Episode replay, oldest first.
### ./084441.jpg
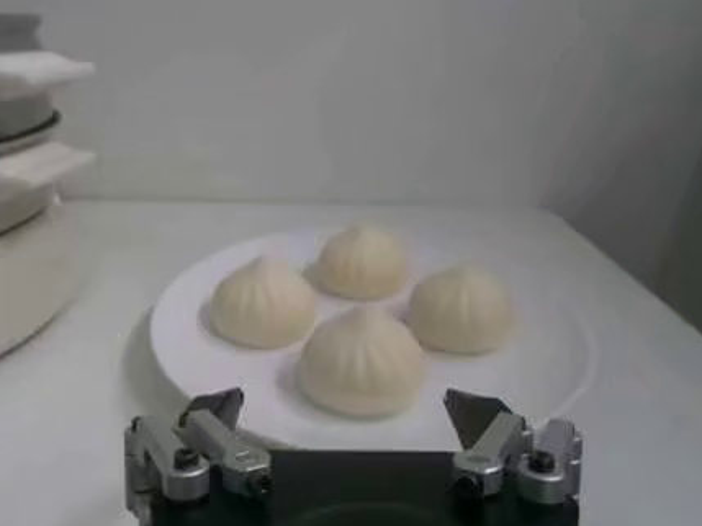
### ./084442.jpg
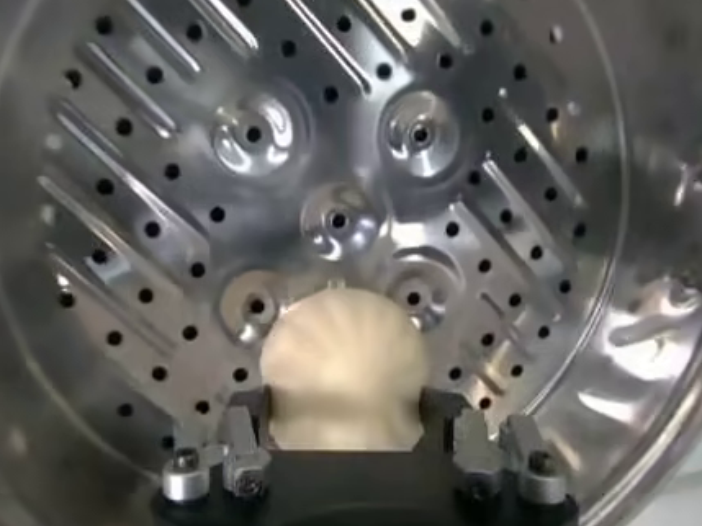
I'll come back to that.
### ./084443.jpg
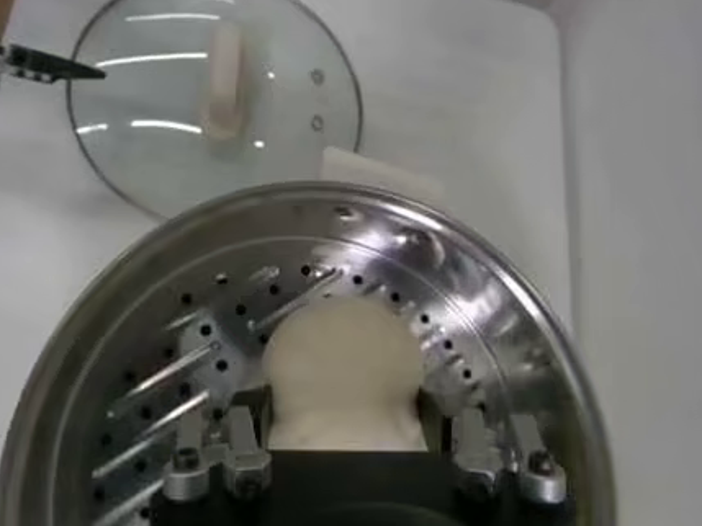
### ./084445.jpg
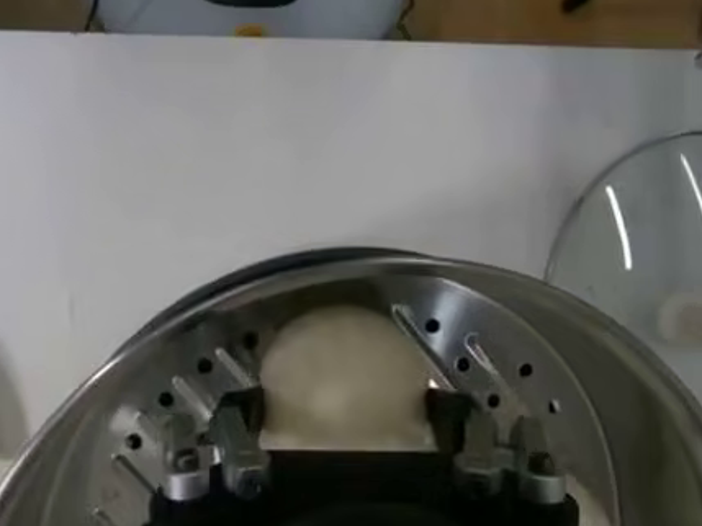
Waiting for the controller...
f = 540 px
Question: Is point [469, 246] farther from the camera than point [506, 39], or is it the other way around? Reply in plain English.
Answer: Point [506, 39], by depth.

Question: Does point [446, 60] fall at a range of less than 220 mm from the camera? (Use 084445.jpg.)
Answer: no

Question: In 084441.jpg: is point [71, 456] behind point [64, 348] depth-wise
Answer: no

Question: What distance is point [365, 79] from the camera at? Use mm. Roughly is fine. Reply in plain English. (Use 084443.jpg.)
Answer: It's about 574 mm away.

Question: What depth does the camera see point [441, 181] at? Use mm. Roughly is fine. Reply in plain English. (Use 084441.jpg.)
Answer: Around 662 mm.

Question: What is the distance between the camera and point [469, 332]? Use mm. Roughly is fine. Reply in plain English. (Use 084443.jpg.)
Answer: It's roughly 348 mm from the lens.

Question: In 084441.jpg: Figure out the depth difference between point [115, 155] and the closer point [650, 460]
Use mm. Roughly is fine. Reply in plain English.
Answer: by 323 mm

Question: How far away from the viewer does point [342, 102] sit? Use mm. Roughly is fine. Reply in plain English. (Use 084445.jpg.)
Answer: Around 399 mm.

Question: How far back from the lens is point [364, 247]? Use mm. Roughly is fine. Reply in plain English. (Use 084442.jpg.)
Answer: Depth: 237 mm.

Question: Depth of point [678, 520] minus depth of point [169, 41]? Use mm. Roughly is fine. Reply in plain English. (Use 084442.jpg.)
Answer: By about 257 mm.

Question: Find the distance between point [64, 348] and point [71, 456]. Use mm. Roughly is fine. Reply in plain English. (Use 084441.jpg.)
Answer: approx 113 mm

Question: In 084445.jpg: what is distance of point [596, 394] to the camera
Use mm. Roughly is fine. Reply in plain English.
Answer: Point [596, 394] sits about 263 mm away.

